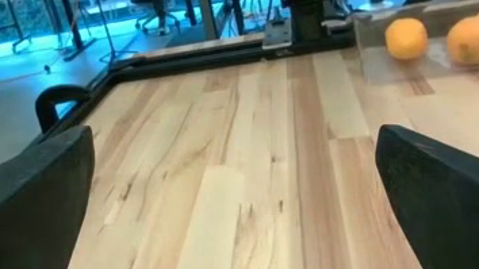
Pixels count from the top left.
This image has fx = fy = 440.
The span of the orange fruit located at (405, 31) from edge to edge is 4.9 cm.
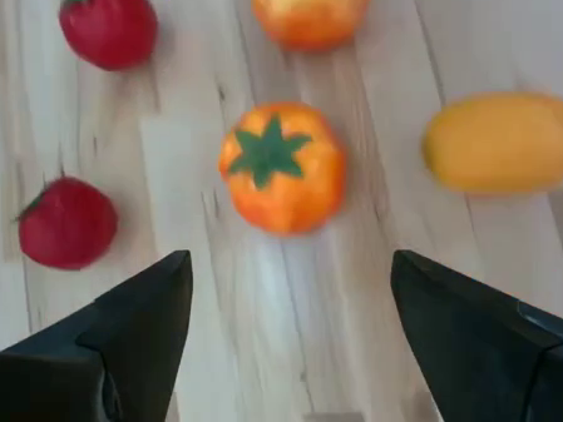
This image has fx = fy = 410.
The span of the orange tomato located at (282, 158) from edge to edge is 6.7 cm.
